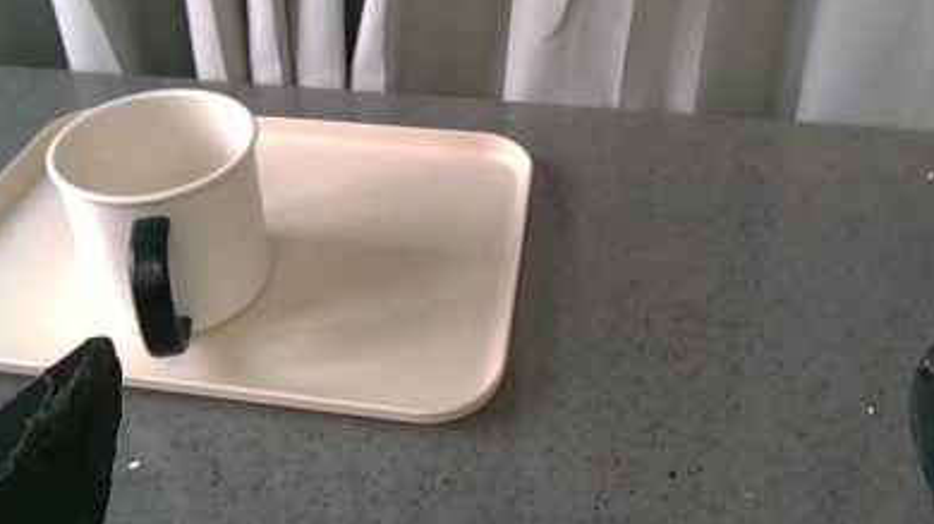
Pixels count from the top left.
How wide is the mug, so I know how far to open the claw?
86 millimetres

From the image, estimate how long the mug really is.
122 millimetres

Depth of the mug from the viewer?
491 millimetres

